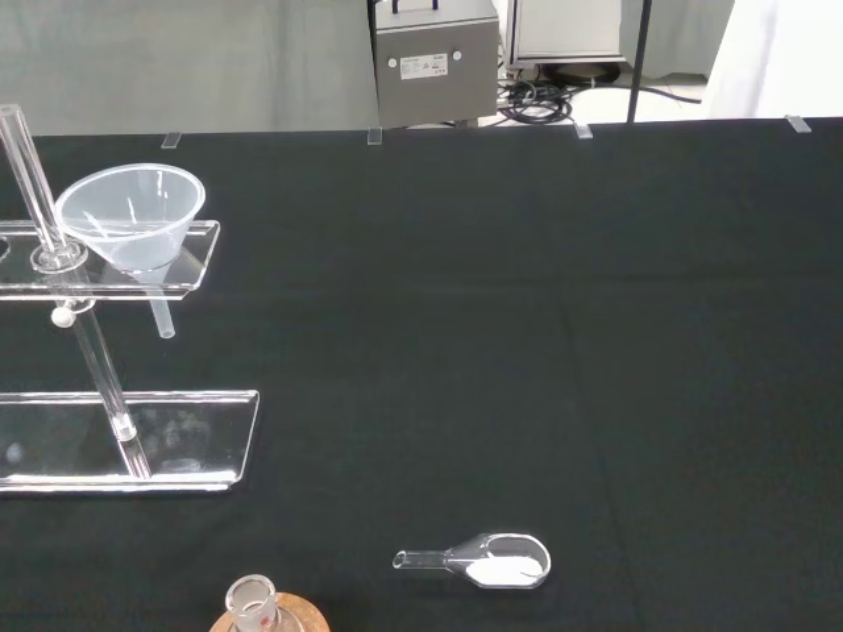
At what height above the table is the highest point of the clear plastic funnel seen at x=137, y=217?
Approx. 8.8 inches
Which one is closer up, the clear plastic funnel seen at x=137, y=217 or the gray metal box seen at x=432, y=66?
The clear plastic funnel
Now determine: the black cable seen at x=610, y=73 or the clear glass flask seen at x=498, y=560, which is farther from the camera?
The black cable
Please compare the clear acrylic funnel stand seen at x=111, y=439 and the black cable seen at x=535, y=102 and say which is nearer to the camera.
The clear acrylic funnel stand
